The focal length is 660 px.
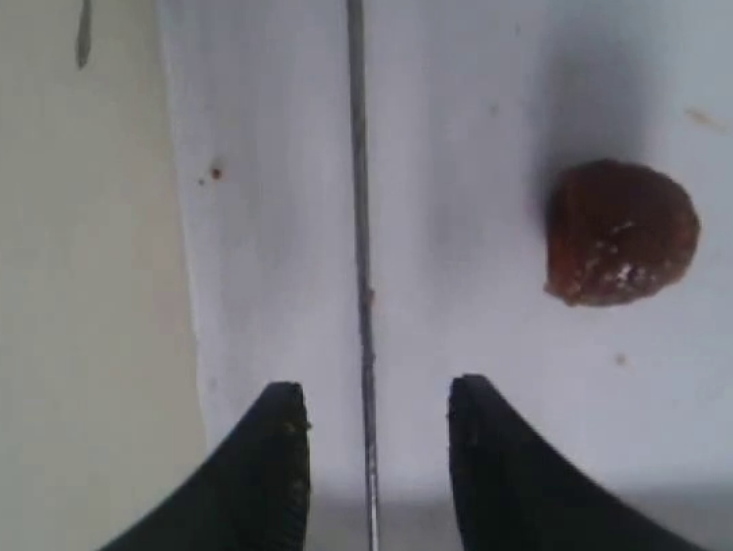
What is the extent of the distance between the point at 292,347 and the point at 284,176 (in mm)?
36

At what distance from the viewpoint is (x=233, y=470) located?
0.088 metres

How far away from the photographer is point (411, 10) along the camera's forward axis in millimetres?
124

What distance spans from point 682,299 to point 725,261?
0.011 meters

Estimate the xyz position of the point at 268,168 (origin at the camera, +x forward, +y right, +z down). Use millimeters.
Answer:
(132, -20, -21)

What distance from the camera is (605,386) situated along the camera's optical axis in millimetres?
144

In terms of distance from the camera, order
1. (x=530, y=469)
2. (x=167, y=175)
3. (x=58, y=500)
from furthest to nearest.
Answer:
1. (x=58, y=500)
2. (x=167, y=175)
3. (x=530, y=469)

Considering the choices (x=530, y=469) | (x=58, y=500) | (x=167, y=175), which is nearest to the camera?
(x=530, y=469)

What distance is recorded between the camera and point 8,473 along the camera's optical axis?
15.2cm

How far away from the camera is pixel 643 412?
0.146m

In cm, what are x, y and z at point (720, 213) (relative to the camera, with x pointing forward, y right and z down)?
(13.4, 7.1, -1.3)

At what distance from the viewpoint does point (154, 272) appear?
0.456ft

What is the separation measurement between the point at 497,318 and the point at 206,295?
2.38 inches

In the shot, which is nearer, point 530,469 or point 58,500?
point 530,469

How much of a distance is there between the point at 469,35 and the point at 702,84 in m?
0.046

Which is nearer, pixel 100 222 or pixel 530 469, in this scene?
pixel 530 469

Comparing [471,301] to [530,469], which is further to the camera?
[471,301]

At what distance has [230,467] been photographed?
0.291 ft

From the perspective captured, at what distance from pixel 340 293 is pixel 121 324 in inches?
1.85

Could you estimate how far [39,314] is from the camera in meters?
0.142

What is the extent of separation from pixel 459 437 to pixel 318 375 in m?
0.043

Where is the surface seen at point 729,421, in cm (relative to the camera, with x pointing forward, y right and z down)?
(14.7, 7.8, 3.1)

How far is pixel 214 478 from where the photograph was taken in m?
0.087
